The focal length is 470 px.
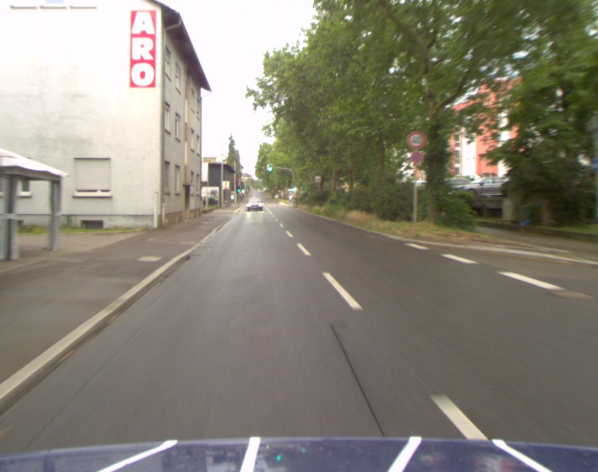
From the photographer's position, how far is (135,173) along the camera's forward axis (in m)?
21.1

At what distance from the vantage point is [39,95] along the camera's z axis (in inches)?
805

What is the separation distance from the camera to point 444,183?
702 inches

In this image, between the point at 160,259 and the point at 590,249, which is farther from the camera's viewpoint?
the point at 590,249

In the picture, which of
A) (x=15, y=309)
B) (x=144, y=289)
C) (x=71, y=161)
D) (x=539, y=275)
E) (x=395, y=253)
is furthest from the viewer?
(x=71, y=161)

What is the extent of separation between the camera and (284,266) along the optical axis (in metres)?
11.3

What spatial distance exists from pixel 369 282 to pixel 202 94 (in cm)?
3071

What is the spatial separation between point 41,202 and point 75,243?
7071mm

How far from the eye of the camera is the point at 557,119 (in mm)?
21634

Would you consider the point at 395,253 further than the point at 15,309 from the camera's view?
Yes

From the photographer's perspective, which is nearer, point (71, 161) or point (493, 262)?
point (493, 262)

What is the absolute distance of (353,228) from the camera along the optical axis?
2328cm

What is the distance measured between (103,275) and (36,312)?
10.2 feet

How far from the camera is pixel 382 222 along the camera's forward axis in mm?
21416

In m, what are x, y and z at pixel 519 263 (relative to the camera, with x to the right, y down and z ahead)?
(5.32, 0.64, 12.35)

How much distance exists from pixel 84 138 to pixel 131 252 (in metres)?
10.1

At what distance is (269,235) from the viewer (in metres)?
19.8

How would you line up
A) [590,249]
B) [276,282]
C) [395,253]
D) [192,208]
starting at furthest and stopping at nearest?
[192,208] > [590,249] > [395,253] > [276,282]

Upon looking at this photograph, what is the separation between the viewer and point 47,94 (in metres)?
20.5

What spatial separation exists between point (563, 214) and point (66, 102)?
882 inches

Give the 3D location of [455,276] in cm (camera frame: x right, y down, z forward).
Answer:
(300, 77, 974)

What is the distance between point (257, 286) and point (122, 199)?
48.0ft

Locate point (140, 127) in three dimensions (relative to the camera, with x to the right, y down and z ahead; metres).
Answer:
(-7.41, -5.03, 21.00)
